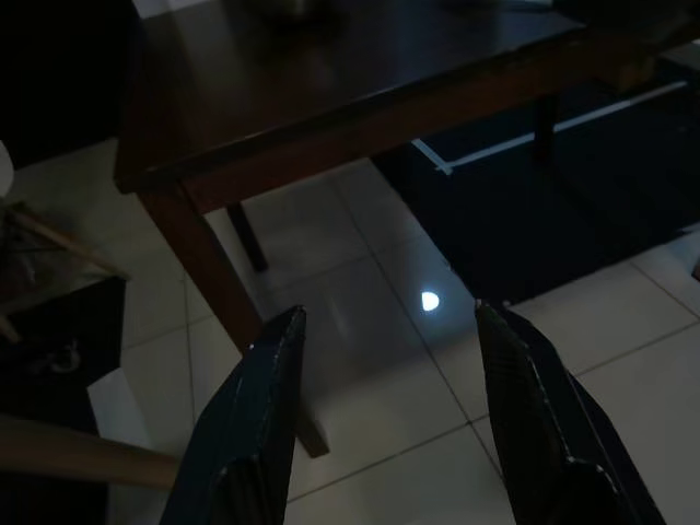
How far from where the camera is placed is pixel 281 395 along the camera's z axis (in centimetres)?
8.1

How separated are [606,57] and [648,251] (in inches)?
30.64

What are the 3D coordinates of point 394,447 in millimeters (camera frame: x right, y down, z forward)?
(81, 369, 868)

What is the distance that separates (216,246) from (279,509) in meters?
0.452

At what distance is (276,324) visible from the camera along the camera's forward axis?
98 millimetres

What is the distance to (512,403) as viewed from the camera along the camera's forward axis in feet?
0.283

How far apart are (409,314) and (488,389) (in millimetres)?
997

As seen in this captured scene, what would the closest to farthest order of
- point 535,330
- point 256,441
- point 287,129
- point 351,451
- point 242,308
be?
point 256,441, point 535,330, point 287,129, point 242,308, point 351,451

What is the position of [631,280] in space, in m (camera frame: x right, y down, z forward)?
(0.646, 0.050, 1.028)

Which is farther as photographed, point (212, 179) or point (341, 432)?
point (341, 432)

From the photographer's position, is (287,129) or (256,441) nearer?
(256,441)

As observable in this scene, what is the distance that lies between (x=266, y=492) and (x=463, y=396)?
0.912 m

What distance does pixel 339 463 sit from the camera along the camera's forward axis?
86.9cm

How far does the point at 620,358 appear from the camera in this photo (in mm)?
903

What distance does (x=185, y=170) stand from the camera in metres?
0.433

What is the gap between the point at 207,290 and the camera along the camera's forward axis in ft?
1.714

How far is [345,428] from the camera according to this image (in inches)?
36.04

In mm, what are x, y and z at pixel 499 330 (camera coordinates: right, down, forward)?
(31, 15, 96)

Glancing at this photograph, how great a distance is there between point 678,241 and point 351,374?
2.805 ft

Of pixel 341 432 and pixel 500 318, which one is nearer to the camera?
pixel 500 318

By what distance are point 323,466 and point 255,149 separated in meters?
0.673

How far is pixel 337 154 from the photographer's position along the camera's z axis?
46.3cm

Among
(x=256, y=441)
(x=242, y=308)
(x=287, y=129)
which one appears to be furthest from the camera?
(x=242, y=308)
